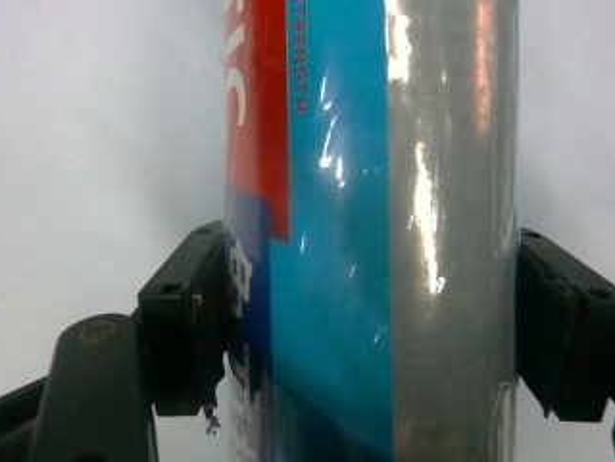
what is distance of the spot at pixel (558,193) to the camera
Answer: 143 millimetres
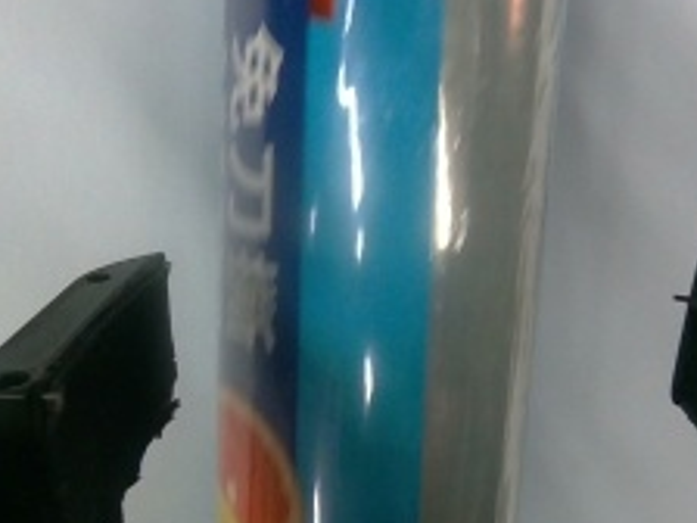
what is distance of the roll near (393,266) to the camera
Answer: 91 millimetres
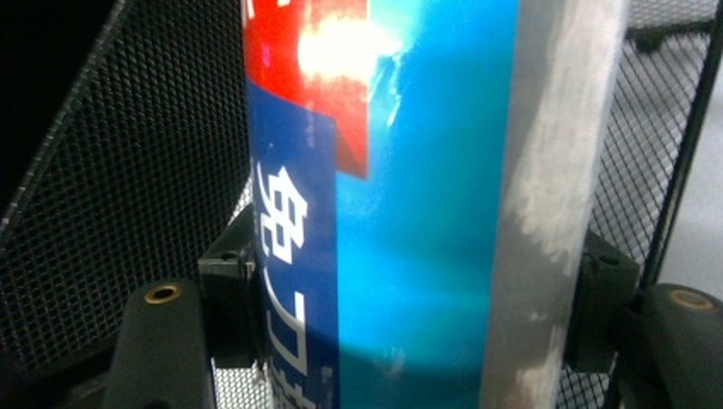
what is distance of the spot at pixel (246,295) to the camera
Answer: 70 millimetres
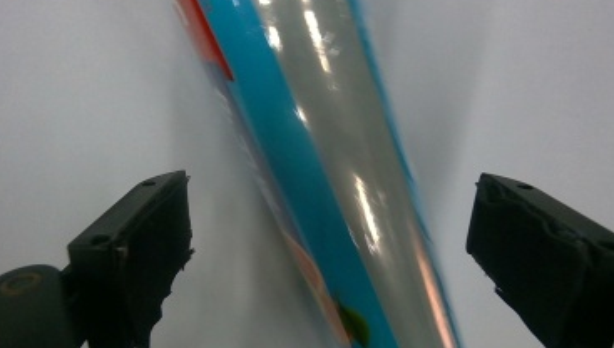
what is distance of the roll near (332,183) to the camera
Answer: 111 millimetres
